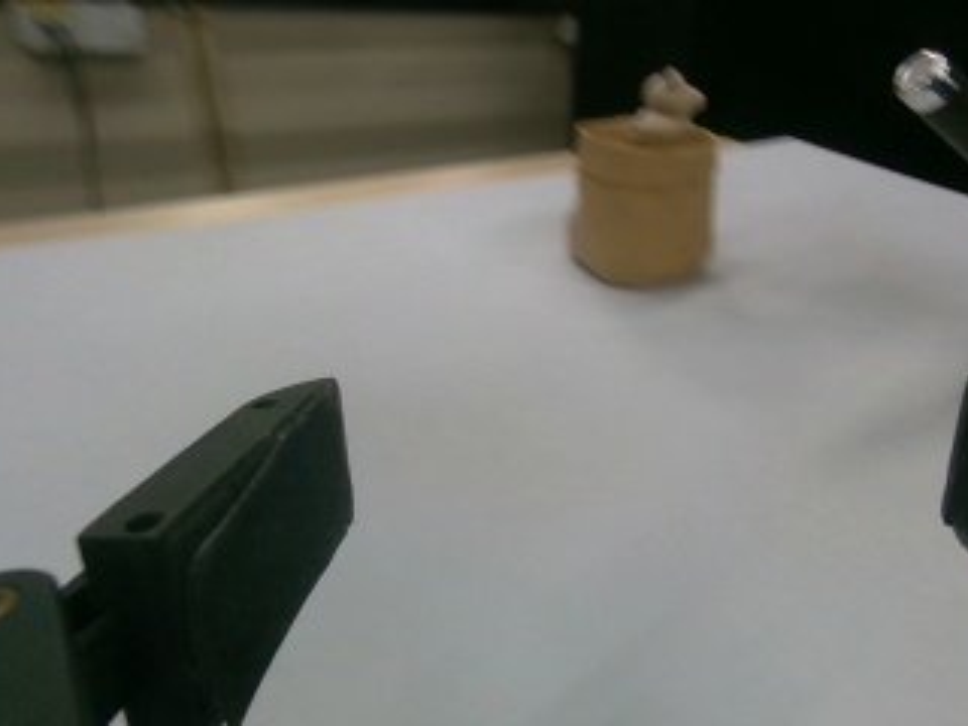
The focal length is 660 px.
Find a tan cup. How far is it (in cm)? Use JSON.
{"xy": [642, 219], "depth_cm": 34.3}
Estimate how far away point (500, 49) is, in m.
1.582
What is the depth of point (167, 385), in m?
0.258
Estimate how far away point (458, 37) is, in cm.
151.1
